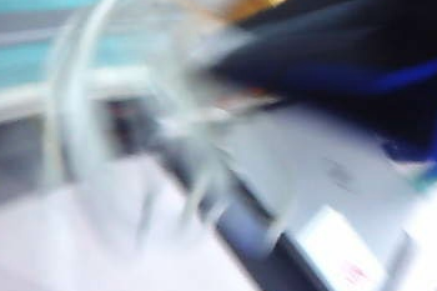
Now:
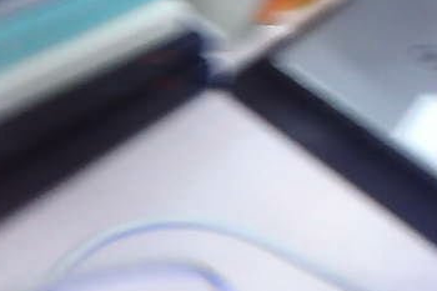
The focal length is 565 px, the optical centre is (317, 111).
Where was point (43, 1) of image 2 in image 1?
[48, 39]
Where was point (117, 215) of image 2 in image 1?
[37, 256]
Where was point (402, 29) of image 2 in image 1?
[319, 142]
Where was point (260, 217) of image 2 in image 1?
out of view
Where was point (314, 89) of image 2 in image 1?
[238, 178]
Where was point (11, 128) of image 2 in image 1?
out of view
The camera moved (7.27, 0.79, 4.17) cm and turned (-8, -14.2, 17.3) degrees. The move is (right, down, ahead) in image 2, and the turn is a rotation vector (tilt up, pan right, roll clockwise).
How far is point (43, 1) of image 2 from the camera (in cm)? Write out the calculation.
In image 1: (48, 39)
Lens distortion: small
Corrected for the turn = (48, 39) rotated by (8, 14.2, -17.3) degrees = (180, 26)
Parallax in x = 180 - 43 = 137 px
Pixels from centre = 180 - 317 = -137 px
Depth = (focal length * move right - pixels from centre * move ahead) / parallax = (565 * 7.27 - (-137) * 4.17) / 137 = (4107.55 - (-571.29)) / 137 = 4678.84 / 137 = 34.2 cm
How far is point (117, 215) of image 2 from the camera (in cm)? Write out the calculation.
In image 1: (37, 256)
Lens distortion: small
Corrected for the turn = (37, 256) rotated by (8, 14.2, -17.3) degrees = (237, 216)
Parallax in x = 237 - 117 = 120 px
Pixels from centre = 237 - 317 = -80 px
Depth = (focal length * move right - pixels from centre * move ahead) / parallax = (565 * 7.27 - (-80) * 4.17) / 120 = (4107.55 - (-333.6)) / 120 = 4441.15 / 120 = 37.0 cm
